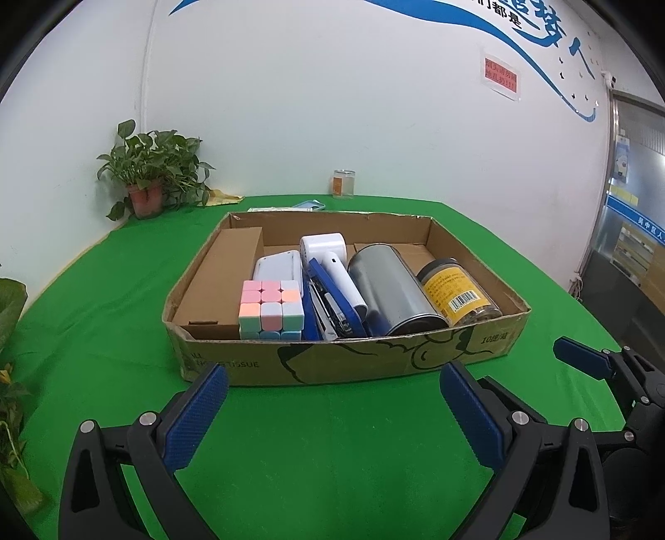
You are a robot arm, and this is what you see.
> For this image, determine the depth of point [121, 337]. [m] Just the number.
0.283
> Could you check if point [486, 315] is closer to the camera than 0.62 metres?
Yes
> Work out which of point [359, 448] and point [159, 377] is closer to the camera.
point [359, 448]
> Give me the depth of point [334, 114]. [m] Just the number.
0.831
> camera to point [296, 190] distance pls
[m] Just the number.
0.978
